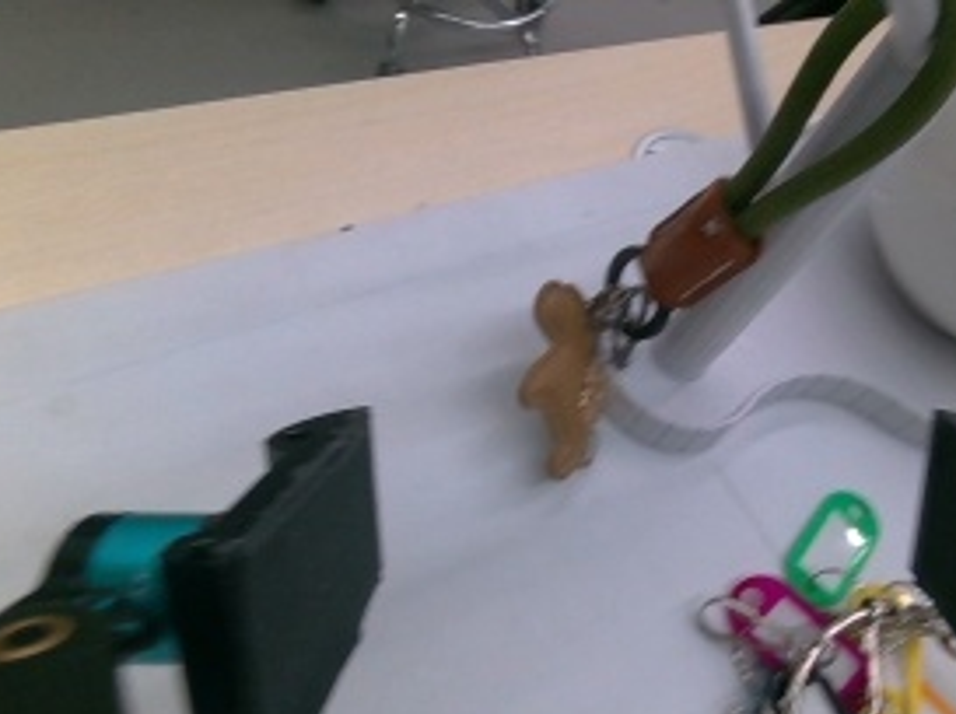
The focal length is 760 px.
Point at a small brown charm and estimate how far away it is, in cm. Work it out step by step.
Pixel: (562, 390)
Edge pixels: (562, 285), (562, 477)
Size in the image = 477 - 285 = 192 px
Actual size ≈ 5.6 cm
Distance = focal length × actual size / size in the image = 760 × 5.6 / 192 = 22.2 cm
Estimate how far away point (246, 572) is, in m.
0.068
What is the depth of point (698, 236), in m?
0.185
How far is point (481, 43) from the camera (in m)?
1.257
